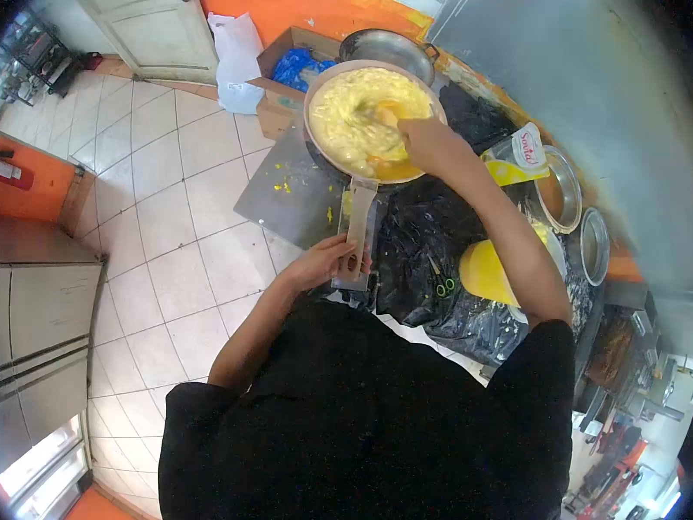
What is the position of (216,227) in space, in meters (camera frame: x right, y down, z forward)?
(-0.745, -0.193, 1.399)

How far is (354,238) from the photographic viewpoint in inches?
18.19

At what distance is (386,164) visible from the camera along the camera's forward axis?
50.7cm

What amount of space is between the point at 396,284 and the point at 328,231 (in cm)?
22.5

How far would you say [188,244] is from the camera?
4.447 ft

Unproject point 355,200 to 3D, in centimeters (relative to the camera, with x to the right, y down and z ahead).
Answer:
(1.7, -10.7, 47.5)

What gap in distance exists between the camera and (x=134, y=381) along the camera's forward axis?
112.8cm

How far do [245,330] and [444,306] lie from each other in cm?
53.9

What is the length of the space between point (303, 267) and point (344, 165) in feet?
0.690

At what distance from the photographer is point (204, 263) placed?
1.374 meters

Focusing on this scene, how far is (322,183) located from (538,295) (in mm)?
571

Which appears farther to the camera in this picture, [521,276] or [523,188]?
[523,188]

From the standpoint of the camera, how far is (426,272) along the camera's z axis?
707 mm

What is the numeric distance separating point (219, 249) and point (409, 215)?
3.718ft

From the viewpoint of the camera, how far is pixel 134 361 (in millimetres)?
1157

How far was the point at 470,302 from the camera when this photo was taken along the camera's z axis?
0.726 metres

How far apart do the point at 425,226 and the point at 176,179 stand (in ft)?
4.586

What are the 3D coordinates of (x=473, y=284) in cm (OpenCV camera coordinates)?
(38.1, 7.0, 73.1)

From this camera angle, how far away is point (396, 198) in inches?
27.89
